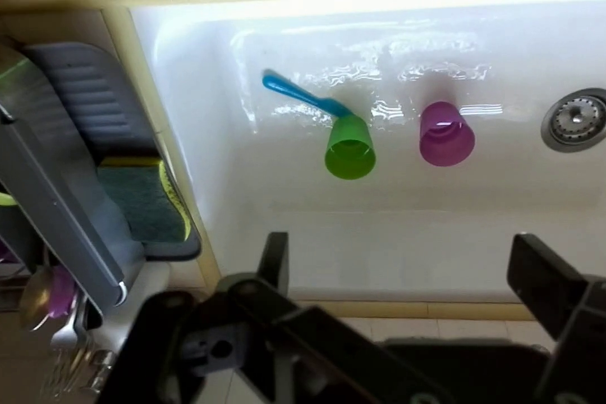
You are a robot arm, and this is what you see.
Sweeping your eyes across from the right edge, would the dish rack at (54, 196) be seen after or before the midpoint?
after
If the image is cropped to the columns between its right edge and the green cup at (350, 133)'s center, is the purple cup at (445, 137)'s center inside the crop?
yes
